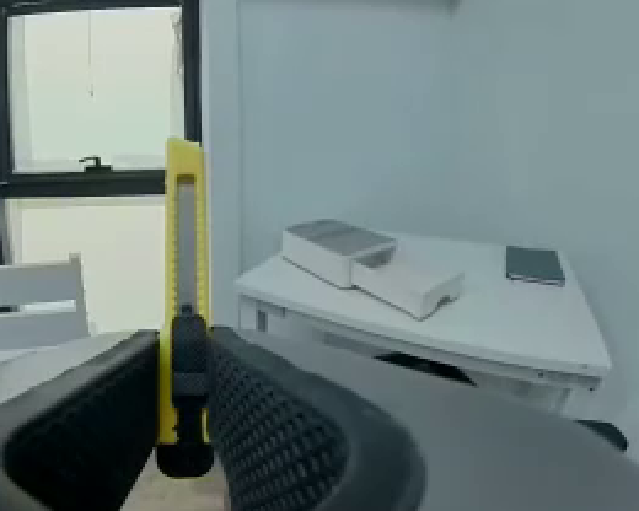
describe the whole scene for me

A gripper with dark textured fingers is holding a yellow box cutter upright. Behind it, a white table against a pale wall has an open white box and a dark flat notebook-like item on it. On the left there's a dark-framed window and part of a white chair.

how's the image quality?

a bit soft, low resolution, bluish tint

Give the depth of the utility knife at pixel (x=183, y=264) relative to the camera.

0.12 m

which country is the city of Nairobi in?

Kenya

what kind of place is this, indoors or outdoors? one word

Indoors

